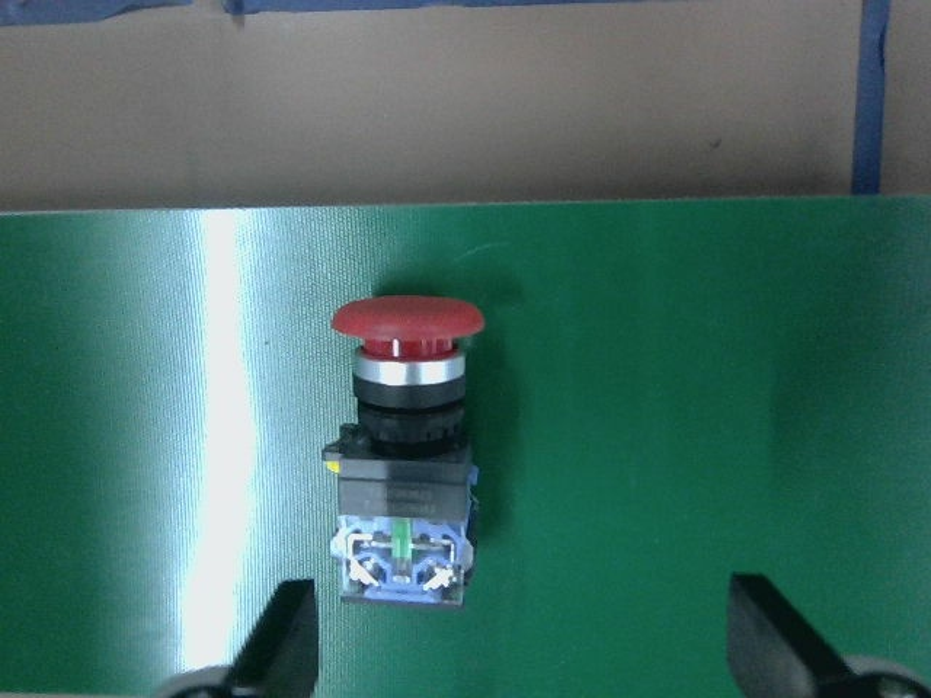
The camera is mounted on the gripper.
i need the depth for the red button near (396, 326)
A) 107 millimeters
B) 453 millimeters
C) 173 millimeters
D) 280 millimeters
C)
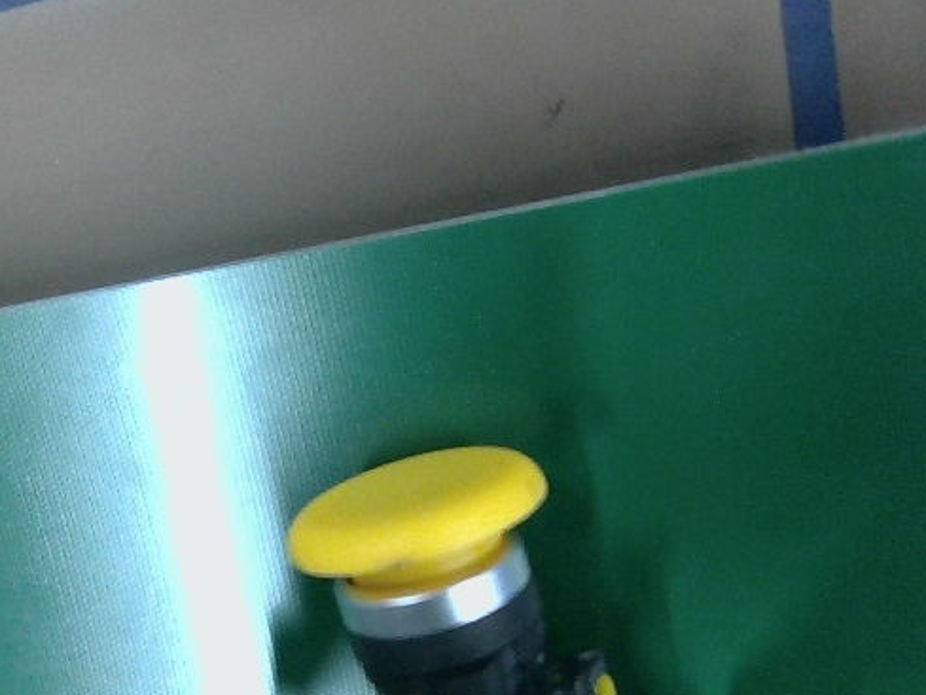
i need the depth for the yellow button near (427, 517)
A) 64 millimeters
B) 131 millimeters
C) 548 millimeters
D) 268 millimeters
B)
